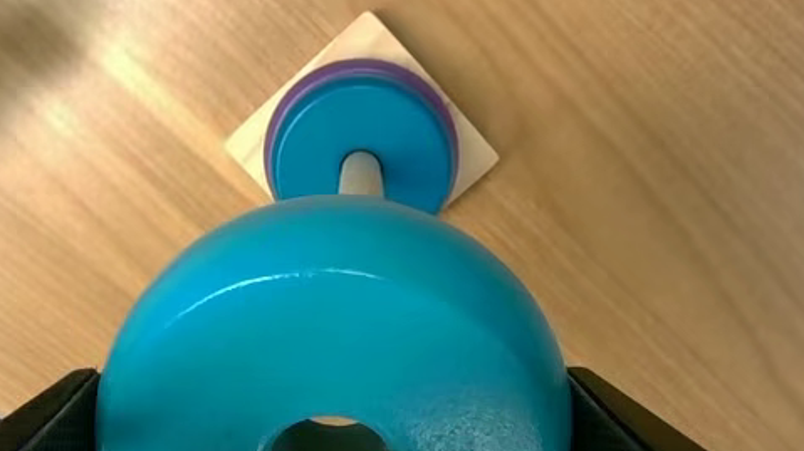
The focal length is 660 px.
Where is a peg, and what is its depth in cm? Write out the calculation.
Pixel: (361, 175)
Edge pixels: (341, 171), (381, 175)
Apparent span = sqrt((381 - 341)**2 + (175 - 171)**2) = 40 px
Physical span ~ 1.4 cm
Depth = focal length * physical span / apparent span = 660 * 1.4 / 40 = 23.1 cm
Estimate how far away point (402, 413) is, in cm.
7.7
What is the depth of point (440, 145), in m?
0.233
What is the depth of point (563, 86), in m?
0.285
